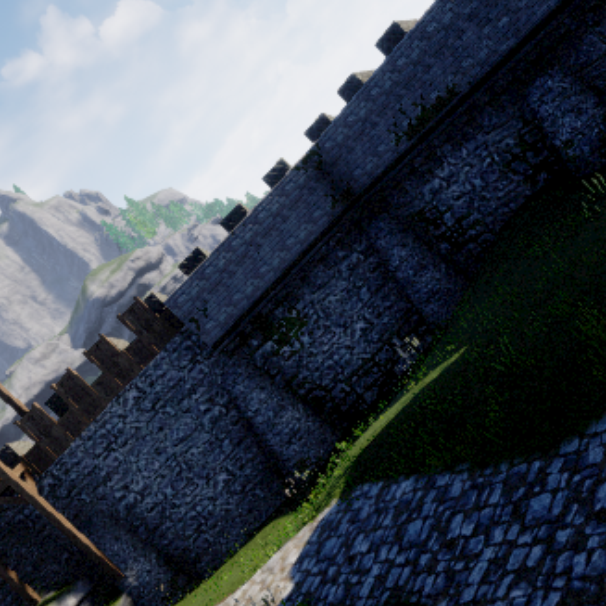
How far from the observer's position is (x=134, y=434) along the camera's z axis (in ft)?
82.5

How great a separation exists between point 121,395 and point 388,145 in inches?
574

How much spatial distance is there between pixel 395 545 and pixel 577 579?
4306 millimetres

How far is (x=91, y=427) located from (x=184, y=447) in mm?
3835

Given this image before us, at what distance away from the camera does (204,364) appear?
24.6 meters

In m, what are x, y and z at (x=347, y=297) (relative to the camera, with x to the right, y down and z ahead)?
(1.84, -0.35, 24.01)

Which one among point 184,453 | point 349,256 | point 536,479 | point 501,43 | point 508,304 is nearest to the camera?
point 536,479

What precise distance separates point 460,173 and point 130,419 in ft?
53.3

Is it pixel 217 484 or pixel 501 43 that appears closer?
pixel 501 43

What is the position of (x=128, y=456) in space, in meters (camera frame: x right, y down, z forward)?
(-7.04, 6.09, 25.32)

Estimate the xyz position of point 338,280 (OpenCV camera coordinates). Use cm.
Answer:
(146, -102, 2391)

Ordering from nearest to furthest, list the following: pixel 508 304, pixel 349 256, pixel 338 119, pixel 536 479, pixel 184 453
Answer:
pixel 536 479, pixel 508 304, pixel 338 119, pixel 349 256, pixel 184 453

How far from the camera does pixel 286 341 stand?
80.0ft

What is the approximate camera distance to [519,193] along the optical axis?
1954 cm

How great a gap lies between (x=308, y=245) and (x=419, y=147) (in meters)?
5.88

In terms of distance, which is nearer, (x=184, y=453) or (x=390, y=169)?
(x=390, y=169)

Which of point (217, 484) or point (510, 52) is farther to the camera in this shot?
point (217, 484)

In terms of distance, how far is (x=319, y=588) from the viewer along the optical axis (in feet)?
38.2

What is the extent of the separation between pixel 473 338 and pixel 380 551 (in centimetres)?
618

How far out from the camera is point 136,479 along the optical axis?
25.5m

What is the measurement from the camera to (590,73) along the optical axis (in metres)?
16.0

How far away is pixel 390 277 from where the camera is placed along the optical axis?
2384 centimetres

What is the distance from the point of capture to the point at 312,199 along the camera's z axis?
22866 mm
